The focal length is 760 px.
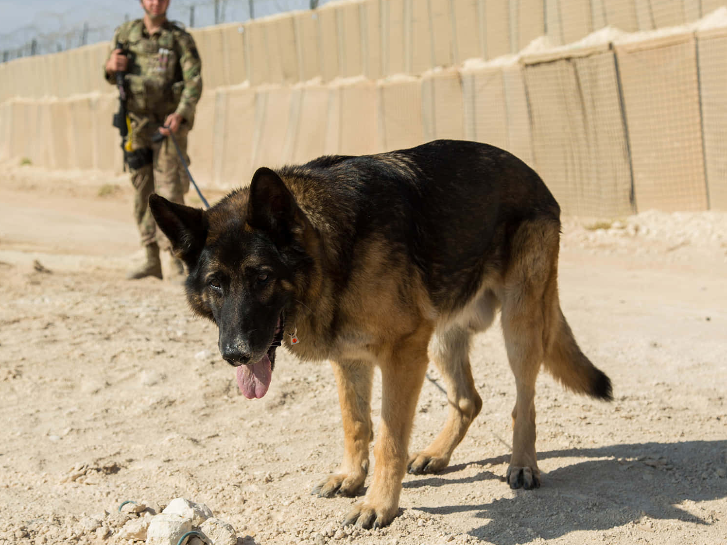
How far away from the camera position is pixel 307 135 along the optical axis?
16668 millimetres

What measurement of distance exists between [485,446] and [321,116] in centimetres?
1294

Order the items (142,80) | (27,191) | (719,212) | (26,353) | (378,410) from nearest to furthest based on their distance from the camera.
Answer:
(378,410), (26,353), (142,80), (719,212), (27,191)

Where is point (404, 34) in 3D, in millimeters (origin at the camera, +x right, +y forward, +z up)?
(846, 15626, 4953)

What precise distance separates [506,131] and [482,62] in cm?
206

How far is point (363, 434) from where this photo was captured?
3873 mm

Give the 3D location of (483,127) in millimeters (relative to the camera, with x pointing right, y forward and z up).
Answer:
(2090, 13074, 2539)

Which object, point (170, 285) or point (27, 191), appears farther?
point (27, 191)

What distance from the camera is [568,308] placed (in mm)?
7206

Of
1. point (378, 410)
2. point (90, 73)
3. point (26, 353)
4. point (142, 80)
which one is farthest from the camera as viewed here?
point (90, 73)

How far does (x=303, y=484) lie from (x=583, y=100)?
29.8 ft

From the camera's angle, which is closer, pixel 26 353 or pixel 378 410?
pixel 378 410

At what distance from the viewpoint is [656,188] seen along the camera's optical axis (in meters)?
10.7

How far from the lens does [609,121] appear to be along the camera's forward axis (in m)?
11.1

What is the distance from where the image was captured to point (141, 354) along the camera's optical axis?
5727mm

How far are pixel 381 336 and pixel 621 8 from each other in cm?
1016

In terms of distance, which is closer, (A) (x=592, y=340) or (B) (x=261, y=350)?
(B) (x=261, y=350)

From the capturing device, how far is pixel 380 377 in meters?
5.80

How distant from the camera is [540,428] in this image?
4657 mm

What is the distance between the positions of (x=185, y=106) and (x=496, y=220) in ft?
15.8

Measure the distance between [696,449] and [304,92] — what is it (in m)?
14.2

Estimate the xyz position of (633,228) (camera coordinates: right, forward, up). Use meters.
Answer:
(3.86, 10.67, 0.64)

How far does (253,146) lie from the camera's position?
17591 millimetres
